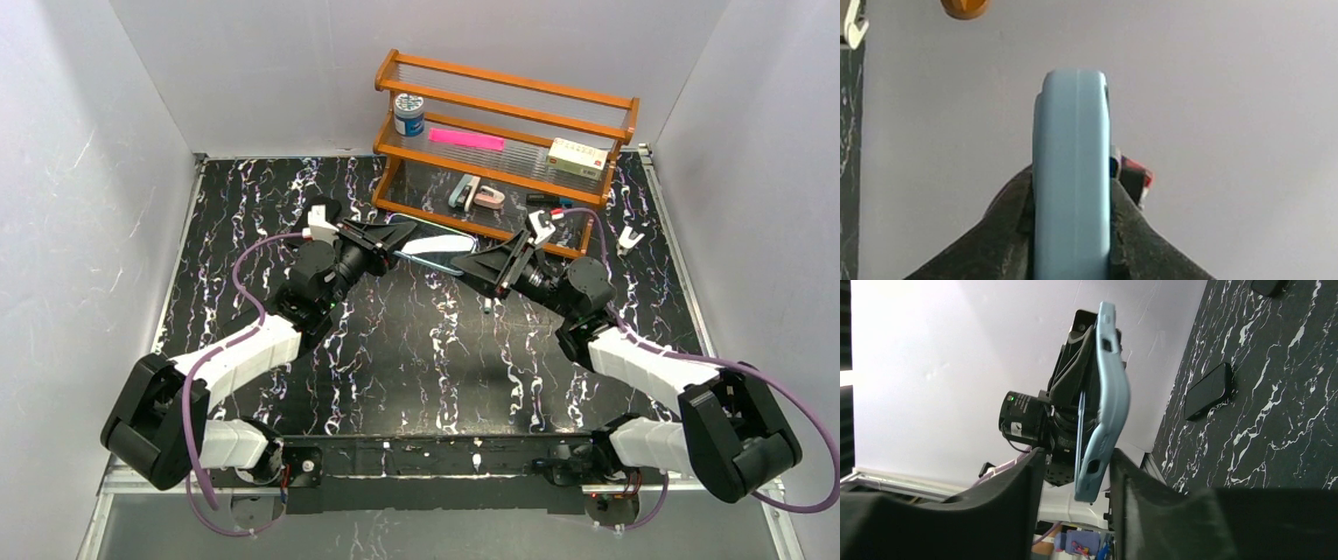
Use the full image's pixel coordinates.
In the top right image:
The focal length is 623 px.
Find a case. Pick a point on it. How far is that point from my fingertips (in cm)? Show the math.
Where the fingertips would meet: at (1068, 190), depth ≈ 14.9 cm
Case: at (1071, 167), depth ≈ 10.5 cm
Ahead = object depth - fingertip depth = 10.5 - 14.9 = -4.4 cm
Right of the fingertips ≈ 0.1 cm
Down from the fingertips ≈ -0.9 cm
Total distance = sqrt(ahead^2 + right^2 + down^2) = sqrt((-4.4)^2 + 0.1^2 + (-0.9)^2) = 4.5 cm
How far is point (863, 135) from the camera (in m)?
0.73
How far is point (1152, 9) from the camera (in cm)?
74.8
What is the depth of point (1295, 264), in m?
0.72
